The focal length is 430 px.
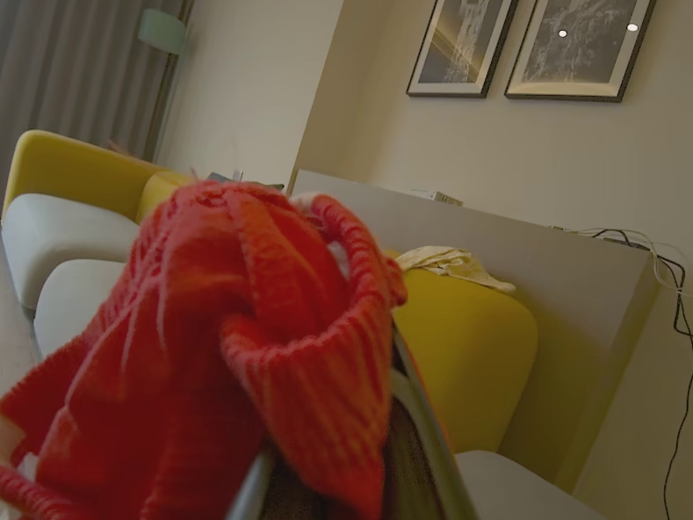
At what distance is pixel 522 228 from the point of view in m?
1.16

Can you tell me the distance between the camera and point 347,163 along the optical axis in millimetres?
2076

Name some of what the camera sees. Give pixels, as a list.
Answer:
- red garment (230, 321)

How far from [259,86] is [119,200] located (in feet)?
3.13

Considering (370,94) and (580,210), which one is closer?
(580,210)

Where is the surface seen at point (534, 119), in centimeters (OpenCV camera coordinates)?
(65.6, -49.2, 148.4)

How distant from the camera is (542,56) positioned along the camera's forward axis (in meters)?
1.48

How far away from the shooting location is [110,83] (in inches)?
111.76

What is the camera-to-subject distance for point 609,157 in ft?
4.32

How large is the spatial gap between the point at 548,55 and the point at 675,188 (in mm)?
619

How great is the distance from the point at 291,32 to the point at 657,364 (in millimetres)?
2036

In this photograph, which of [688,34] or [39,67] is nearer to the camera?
[688,34]

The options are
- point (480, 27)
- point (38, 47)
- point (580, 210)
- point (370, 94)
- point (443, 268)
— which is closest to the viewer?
point (443, 268)

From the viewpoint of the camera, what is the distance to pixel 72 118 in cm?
277.2

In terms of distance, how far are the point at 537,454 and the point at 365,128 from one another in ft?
4.88

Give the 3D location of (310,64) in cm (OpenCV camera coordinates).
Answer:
(-16.6, -89.9, 195.9)

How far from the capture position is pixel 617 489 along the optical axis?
1201 millimetres

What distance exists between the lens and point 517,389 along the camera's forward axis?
102.6cm
